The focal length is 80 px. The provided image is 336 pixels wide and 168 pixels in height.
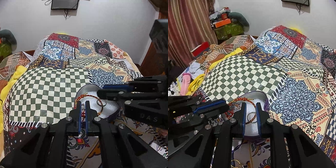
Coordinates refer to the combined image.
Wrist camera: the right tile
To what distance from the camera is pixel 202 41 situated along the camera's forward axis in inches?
50.36

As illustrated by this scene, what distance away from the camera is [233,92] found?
0.21 metres

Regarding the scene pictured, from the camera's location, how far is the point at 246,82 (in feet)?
0.73

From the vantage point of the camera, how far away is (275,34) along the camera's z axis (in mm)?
405

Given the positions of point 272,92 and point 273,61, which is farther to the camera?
point 273,61

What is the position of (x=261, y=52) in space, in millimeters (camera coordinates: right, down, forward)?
(43, -146, 355)

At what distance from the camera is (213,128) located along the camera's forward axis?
0.217 ft

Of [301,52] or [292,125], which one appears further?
[301,52]

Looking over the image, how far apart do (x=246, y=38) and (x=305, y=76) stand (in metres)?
0.85

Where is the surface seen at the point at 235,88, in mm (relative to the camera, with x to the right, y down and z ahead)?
(-47, 11, 220)

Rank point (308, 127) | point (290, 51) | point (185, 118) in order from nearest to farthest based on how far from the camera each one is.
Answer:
point (308, 127) → point (185, 118) → point (290, 51)

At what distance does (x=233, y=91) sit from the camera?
0.21m

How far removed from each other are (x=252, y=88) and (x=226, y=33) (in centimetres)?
140.7

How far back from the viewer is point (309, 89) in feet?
0.60

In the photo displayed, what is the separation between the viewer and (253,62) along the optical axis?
0.26 m

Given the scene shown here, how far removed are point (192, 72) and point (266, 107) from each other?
757 millimetres

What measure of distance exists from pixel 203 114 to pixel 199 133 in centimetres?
4.2

